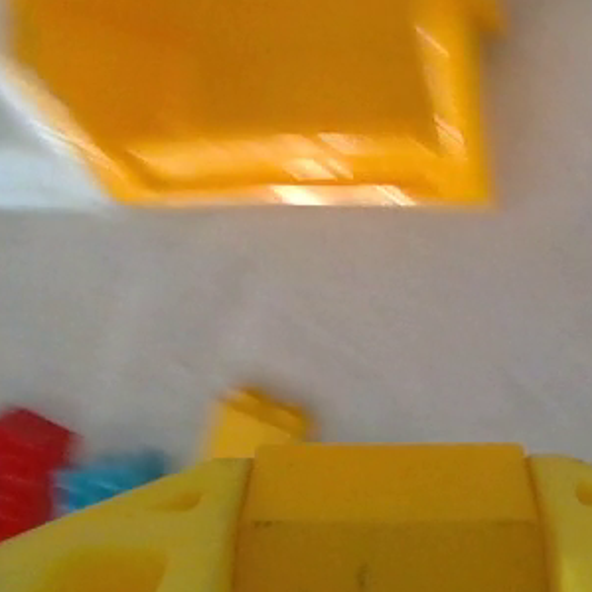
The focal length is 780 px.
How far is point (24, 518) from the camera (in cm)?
28.1
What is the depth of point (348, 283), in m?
0.256
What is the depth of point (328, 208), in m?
0.257
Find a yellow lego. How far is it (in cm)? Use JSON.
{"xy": [385, 490], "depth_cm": 7.8}
